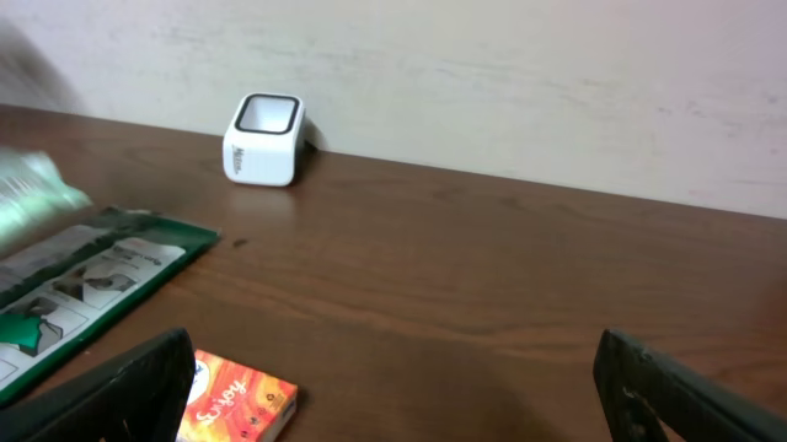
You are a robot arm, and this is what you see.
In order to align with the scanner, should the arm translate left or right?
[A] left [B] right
A
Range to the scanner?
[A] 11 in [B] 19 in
B
